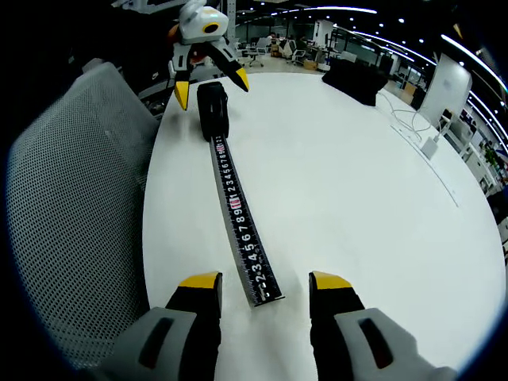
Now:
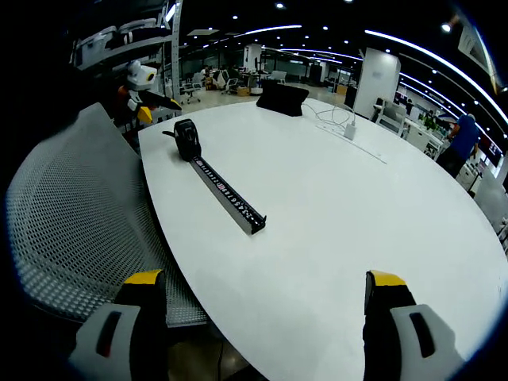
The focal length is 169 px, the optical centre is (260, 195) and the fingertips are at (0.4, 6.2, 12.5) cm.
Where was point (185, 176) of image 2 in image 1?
[199, 161]
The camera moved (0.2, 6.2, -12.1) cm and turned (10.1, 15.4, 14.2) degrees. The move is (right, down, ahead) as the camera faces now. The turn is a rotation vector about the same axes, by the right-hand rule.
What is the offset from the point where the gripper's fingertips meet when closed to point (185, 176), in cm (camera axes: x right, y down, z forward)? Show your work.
In image 1: (199, 161)
Lens distortion: small
With the camera's turn undone = (199, 161) rotated by (-10.1, -15.4, -14.2) degrees = (138, 213)
Parallax in x = 138 − 185 = -47 px
Pixels from centre = 138 − 260 = -122 px
Depth = (focal length × move right − pixels from centre × move ahead) ÷ parallax = (169 × 0.2 − (-122) × (-12.1)) ÷ (-47) = (33.8 − 1476.2) ÷ (-47) = -1442.4 ÷ (-47) = 30.7 cm
Right of the camera ≈ -14.7 cm
Down from the camera ≈ -3.7 cm
Offset = (right, down, depth) − fingertips = (-14.7, -3.7, 30.7) − (0.4, 6.2, 12.5) = (-15.1, -9.9, 18.2) cm
Between the fingers? no
